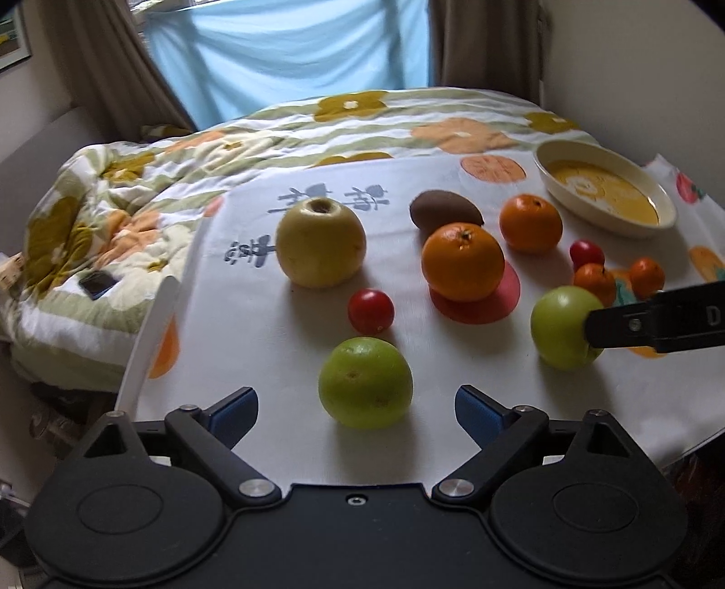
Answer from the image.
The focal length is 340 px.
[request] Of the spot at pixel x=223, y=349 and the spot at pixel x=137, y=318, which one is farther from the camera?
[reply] Probably the spot at pixel x=137, y=318.
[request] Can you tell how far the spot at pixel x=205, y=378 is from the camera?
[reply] It's about 233mm away.
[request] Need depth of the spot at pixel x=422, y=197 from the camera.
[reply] Estimated at 289mm.
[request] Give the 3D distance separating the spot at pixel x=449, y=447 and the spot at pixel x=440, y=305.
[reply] I get 109mm.
